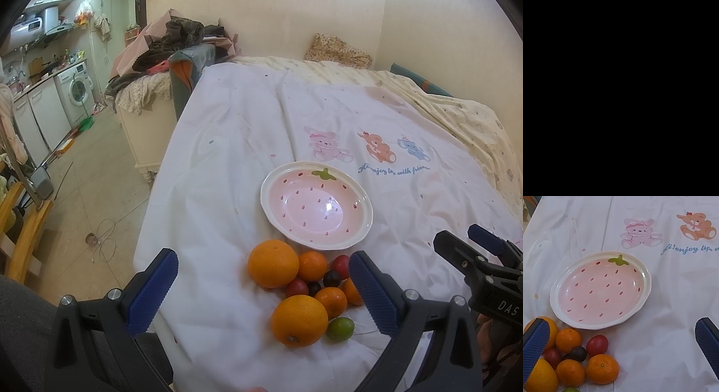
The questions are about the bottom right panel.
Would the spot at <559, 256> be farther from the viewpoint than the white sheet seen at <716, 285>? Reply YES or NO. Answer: YES
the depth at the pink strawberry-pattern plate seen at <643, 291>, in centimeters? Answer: 31.4 cm
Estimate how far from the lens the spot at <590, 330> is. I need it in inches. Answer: 11.5 in
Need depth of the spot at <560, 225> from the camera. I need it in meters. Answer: 0.512 m
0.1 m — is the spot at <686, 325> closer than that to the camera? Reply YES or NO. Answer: NO
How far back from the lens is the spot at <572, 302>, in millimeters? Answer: 341 mm
